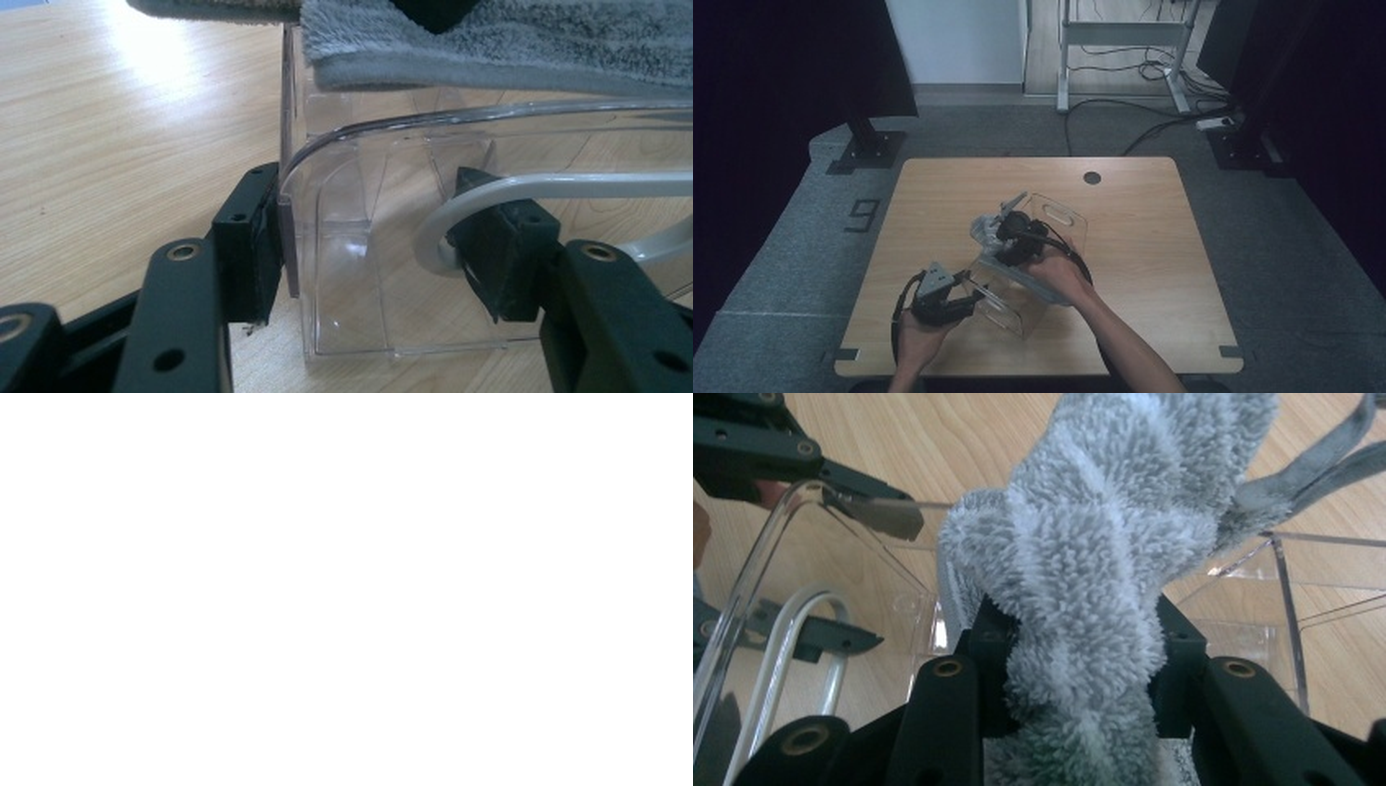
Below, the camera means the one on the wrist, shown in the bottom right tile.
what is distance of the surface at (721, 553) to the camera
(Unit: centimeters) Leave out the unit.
25.6

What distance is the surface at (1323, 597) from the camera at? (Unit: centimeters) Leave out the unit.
24.7

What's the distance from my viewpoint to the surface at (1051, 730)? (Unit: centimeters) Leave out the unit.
7.6

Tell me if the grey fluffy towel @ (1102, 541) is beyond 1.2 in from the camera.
Yes.

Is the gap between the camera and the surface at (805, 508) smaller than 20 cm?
Yes.

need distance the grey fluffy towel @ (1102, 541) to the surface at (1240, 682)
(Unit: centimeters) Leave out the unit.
3.8

